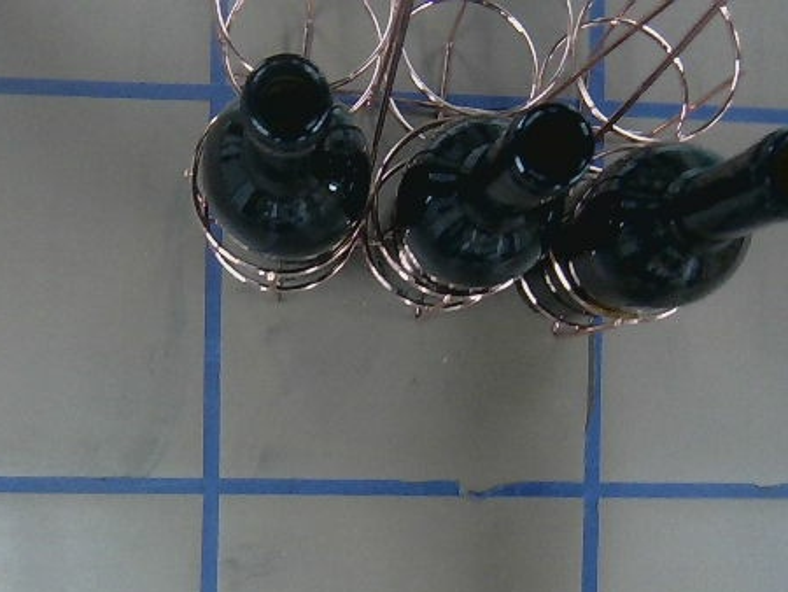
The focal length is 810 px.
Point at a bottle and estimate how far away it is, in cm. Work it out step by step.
Location: (295, 205)
Edge pixels: (212, 214), (351, 119)
Apparent size = sqrt((351 - 212)**2 + (214 - 119)**2) = 168 px
Actual size ~ 7.0 cm
Distance = focal length * actual size / apparent size = 810 * 7.0 / 168 = 33.8 cm
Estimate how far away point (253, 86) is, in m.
0.243
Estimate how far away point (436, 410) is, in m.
0.503
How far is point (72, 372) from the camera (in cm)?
48.9
